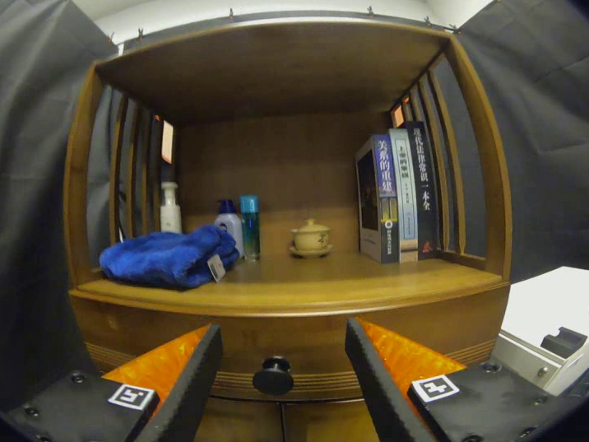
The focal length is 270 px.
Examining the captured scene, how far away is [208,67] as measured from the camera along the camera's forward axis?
38.0cm

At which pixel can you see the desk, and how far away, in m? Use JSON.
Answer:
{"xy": [323, 286], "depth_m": 0.331}

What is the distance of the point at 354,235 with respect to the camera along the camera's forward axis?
643 millimetres

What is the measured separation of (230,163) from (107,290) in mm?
469

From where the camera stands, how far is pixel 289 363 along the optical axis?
0.831 ft

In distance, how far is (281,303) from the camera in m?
0.277

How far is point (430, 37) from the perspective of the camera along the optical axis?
0.283 metres

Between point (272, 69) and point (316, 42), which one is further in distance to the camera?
point (272, 69)

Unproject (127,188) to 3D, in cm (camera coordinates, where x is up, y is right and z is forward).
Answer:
(6.8, -31.0, 42.9)

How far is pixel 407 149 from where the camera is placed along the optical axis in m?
0.445

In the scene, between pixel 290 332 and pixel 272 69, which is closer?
pixel 290 332

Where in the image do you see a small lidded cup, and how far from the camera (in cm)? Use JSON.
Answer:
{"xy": [311, 238], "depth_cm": 54.6}

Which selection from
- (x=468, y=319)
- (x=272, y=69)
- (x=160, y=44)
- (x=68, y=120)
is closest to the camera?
(x=468, y=319)

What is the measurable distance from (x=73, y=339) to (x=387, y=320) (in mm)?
1277

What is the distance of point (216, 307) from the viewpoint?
0.888 feet

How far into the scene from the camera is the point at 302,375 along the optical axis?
25.5 centimetres

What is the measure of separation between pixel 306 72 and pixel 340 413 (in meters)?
0.618

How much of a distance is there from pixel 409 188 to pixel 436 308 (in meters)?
0.258

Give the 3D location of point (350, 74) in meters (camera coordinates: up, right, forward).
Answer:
(0.320, 0.110, 0.436)

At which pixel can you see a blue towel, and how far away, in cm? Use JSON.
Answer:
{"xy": [168, 257], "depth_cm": 31.7}
